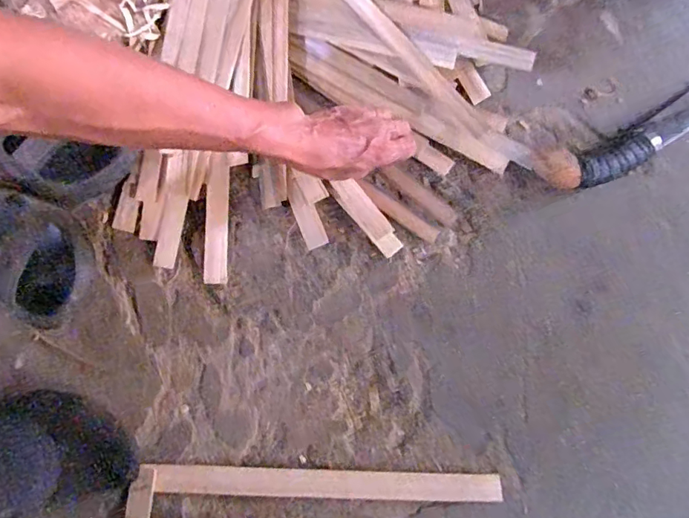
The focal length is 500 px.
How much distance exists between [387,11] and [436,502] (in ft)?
1.691

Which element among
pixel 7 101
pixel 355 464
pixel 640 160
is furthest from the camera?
pixel 640 160

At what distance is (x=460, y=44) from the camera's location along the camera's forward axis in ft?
1.832

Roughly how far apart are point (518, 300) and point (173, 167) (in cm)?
38.8

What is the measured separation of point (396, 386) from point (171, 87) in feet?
1.119

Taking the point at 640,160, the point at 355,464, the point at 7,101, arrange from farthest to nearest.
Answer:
the point at 640,160 > the point at 355,464 > the point at 7,101

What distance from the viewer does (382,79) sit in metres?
0.566

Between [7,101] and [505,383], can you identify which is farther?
[505,383]

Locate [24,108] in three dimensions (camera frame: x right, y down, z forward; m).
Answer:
(-0.186, -0.087, 0.282)

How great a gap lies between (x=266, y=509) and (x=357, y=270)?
240 mm

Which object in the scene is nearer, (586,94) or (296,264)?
(296,264)

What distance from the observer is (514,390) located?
517 mm

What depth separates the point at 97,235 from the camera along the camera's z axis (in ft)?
1.652

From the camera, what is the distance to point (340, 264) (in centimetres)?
51.8

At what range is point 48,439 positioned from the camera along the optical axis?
0.440 m

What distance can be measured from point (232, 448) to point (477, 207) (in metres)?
0.352

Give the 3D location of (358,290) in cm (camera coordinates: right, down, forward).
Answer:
(1.4, 3.3, 51.7)

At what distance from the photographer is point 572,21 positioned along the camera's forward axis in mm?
612

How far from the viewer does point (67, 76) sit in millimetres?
289

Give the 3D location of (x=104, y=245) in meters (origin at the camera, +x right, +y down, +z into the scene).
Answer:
(-0.247, -0.014, 0.503)

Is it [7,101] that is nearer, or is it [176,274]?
[7,101]

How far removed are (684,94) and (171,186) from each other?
581 millimetres

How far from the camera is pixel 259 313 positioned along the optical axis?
1.652ft
